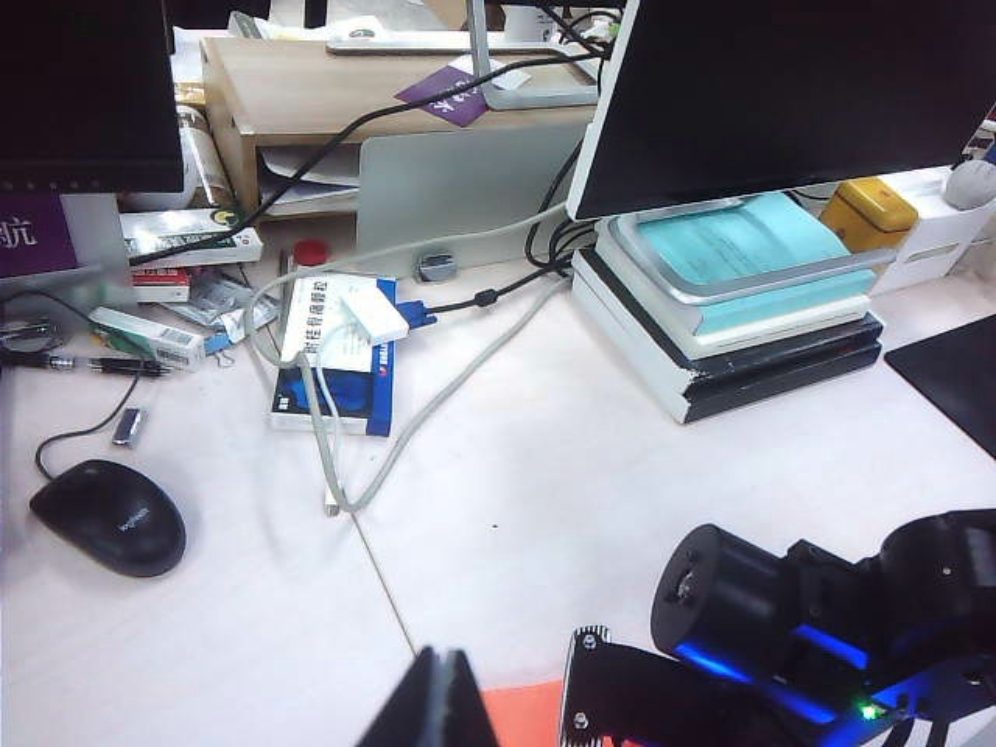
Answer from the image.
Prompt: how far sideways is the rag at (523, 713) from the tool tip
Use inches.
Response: About 0.6 in right.

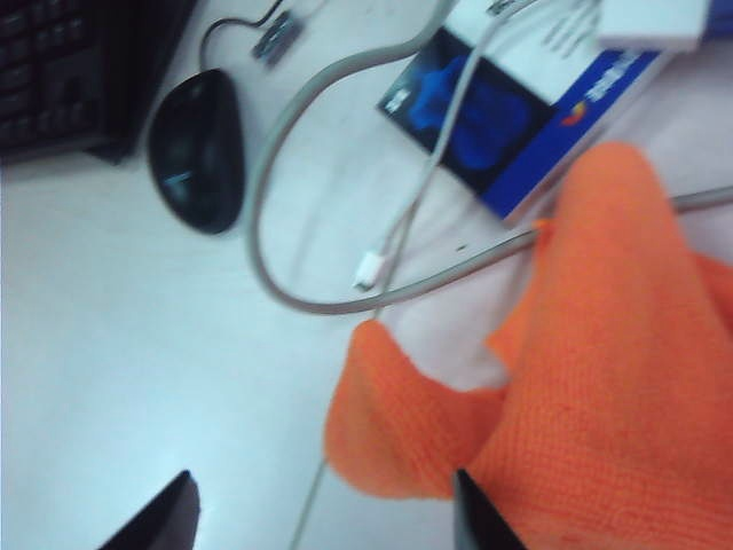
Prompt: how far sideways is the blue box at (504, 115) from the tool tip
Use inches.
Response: About 2.7 in right.

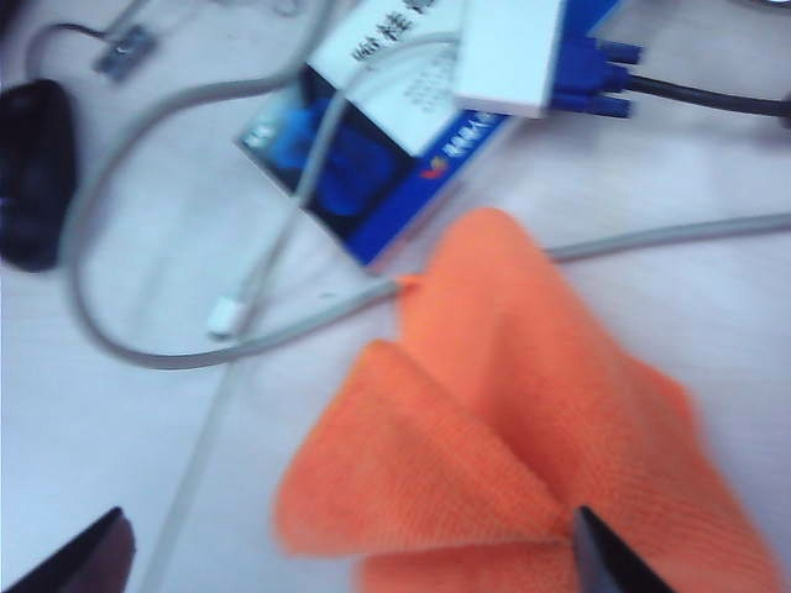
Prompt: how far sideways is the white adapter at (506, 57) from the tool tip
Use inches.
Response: About 1.9 in right.

